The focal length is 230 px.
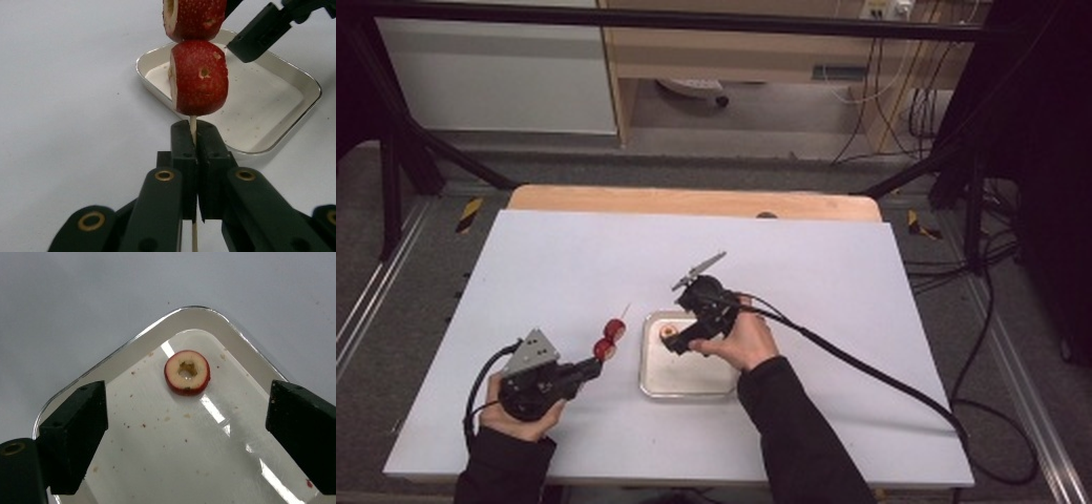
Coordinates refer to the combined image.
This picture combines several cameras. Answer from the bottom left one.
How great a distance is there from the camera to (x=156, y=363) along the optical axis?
0.541 feet

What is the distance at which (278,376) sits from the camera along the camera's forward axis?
13.7cm

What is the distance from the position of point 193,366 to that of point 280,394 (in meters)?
0.063

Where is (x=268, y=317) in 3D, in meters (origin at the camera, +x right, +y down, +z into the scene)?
(0.074, -0.044, 0.167)

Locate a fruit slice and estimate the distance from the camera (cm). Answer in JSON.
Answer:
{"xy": [186, 373], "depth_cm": 14.6}

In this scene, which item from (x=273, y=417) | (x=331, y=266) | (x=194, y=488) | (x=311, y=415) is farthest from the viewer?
(x=331, y=266)

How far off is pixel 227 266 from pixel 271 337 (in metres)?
0.070

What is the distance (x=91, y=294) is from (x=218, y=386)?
5.19 inches

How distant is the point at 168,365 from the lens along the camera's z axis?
0.144m

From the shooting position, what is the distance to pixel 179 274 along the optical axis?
0.616 ft

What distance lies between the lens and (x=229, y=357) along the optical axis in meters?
0.160

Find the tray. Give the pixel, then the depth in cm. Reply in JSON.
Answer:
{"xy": [118, 357], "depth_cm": 15.6}

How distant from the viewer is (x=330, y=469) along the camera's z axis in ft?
0.218

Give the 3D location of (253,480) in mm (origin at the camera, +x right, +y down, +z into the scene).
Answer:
(51, 61, 137)

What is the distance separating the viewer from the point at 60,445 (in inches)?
2.53

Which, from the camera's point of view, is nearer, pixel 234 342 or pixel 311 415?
pixel 311 415

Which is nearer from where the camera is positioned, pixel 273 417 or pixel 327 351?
pixel 273 417

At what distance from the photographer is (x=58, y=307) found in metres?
0.193

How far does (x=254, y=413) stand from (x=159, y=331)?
0.277ft
